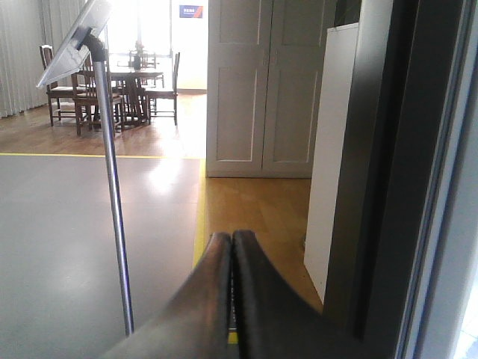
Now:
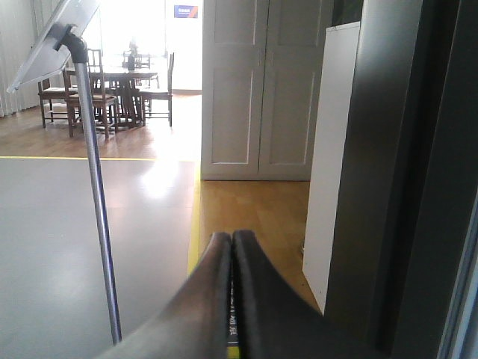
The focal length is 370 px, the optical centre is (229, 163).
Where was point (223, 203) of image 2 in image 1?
[227, 199]
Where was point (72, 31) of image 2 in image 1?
[91, 33]
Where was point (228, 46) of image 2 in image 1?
[233, 46]
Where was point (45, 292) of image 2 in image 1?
[57, 281]
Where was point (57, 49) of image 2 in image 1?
[78, 49]
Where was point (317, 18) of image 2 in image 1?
[320, 18]
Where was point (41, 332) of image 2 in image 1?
[54, 318]
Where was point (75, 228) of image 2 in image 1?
[84, 222]
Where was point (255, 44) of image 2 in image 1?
[259, 44]
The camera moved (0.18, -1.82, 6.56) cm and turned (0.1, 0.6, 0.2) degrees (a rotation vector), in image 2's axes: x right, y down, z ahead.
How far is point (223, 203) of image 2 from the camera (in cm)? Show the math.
Same point in image 1: (227, 199)
Lens distortion: small
Without the rotation = (227, 199) rotated by (-0.1, -0.6, -0.2) degrees = (223, 200)
Disparity in y = 200 − 203 = -3 px, too small to triangulate
Depth ≈ 272.7 cm
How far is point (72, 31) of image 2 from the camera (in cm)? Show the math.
Same point in image 1: (91, 33)
Lens distortion: small
Without the rotation = (91, 33) rotated by (-0.1, -0.6, -0.2) degrees = (86, 34)
Disparity in x = 86 − 72 = 14 px
Pixels from centre = 86 − 229 = -143 px
Depth = (focal length × move right − pixels from centre × move ahead) / disparity = (370 × 0.18 − (-143) × 6.56) / 14 = (66.6 − (-938.08)) / 14 = 1004.68 / 14 = 71.8 cm
